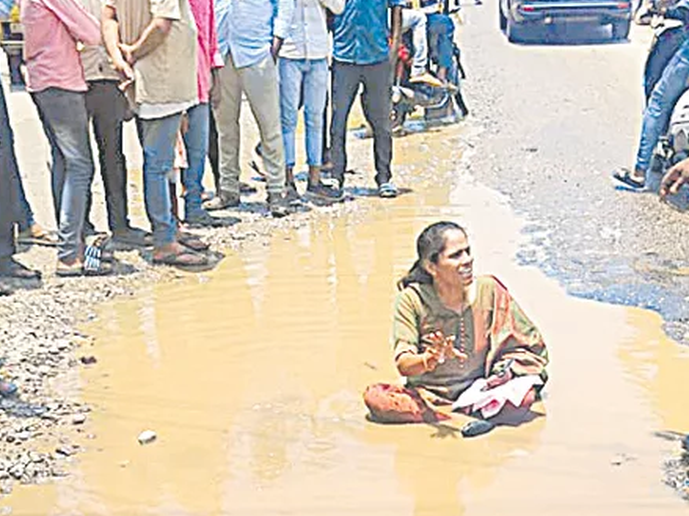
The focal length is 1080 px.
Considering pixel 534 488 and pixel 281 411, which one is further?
pixel 281 411

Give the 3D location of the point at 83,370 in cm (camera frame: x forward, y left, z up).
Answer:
(553, 133, -58)

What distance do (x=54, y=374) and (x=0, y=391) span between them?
418mm

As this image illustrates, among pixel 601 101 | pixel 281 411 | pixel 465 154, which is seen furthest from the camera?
pixel 601 101

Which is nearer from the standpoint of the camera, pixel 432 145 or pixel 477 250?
pixel 477 250

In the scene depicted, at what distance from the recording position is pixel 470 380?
16.2 feet

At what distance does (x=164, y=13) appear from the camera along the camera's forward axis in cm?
667

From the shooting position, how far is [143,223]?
26.7 feet

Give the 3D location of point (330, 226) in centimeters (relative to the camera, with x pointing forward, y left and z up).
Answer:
(802, 10, 23)

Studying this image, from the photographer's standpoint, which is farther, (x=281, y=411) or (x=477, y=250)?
(x=477, y=250)

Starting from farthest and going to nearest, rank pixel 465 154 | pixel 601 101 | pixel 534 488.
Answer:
pixel 601 101, pixel 465 154, pixel 534 488

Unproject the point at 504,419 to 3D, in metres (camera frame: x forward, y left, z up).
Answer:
(4.77, -0.71, -0.72)

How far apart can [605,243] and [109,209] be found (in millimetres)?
3443

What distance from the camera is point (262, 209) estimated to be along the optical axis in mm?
8508

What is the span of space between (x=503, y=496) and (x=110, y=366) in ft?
7.67

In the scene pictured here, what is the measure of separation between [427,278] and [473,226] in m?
3.09

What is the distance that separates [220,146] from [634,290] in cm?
350

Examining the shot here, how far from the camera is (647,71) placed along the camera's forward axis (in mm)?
9425

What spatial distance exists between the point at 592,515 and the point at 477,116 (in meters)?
8.54

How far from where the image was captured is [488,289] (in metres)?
4.92

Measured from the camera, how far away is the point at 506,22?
20.0 meters

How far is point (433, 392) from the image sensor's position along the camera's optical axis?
4.93 m

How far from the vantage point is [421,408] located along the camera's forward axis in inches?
189
